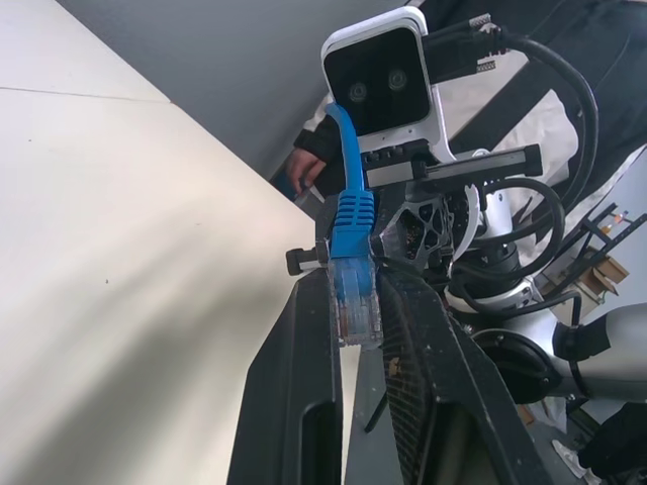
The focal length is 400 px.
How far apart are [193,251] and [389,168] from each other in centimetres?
22.8

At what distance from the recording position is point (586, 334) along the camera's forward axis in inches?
11.52

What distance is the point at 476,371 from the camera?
0.207 ft

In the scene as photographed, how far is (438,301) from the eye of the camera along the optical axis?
77 mm

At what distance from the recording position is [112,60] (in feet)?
1.841

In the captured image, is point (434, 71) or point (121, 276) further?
point (121, 276)

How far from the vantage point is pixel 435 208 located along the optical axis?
164 millimetres

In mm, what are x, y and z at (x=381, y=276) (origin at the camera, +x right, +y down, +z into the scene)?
(13, 8, 94)

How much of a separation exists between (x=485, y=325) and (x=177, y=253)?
254 millimetres

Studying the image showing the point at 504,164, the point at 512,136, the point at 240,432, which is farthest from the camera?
the point at 512,136

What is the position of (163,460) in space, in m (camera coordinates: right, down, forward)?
(-0.080, 0.107, 0.194)

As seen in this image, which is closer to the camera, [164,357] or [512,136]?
[164,357]

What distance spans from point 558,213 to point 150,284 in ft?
0.840

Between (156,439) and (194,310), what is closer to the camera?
(156,439)

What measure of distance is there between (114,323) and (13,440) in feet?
0.273

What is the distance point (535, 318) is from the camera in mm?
305

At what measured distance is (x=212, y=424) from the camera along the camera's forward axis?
0.229 metres

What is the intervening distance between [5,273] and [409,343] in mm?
230

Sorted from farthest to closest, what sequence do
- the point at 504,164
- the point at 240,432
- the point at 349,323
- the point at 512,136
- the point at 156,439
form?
the point at 512,136, the point at 156,439, the point at 504,164, the point at 349,323, the point at 240,432

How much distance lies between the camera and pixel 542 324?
0.994ft

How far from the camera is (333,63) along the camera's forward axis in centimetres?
16.8

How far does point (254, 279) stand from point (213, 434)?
174mm

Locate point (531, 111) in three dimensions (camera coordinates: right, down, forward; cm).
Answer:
(41.9, -26.8, 80.4)
